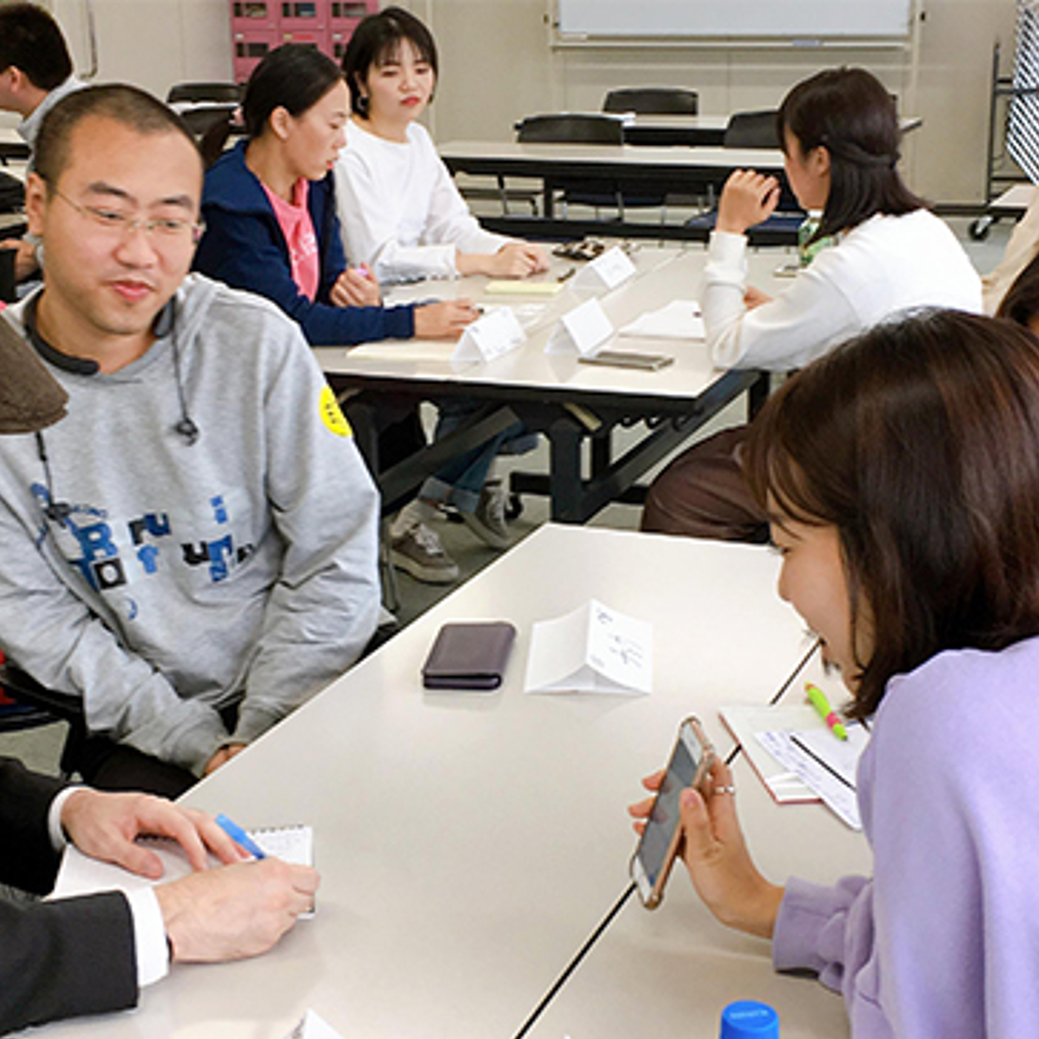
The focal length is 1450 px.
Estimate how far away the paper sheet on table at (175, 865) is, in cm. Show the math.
Edges: (58, 873), (313, 848)
Actual size ~ 24.2 cm
Apparent size = sqrt((313 - 58)**2 + (873 - 848)**2) = 256 px
Distance = focal length * actual size / apparent size = 1450 * 24.2 / 256 = 137.1 cm
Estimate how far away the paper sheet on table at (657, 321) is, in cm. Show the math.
Edges: (619, 329), (704, 329)
Actual size ~ 20.2 cm
Apparent size = 704 - 619 = 85 px
Distance = focal length * actual size / apparent size = 1450 * 20.2 / 85 = 344.6 cm
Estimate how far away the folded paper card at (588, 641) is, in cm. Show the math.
Edges: (528, 646), (653, 646)
Actual size ~ 14.9 cm
Apparent size = 653 - 528 = 125 px
Distance = focal length * actual size / apparent size = 1450 * 14.9 / 125 = 172.8 cm
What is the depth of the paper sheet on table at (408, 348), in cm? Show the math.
Edges: (349, 349), (455, 350)
Actual size ~ 23.7 cm
Apparent size = sqrt((455 - 349)**2 + (350 - 349)**2) = 106 px
Distance = focal length * actual size / apparent size = 1450 * 23.7 / 106 = 324.2 cm
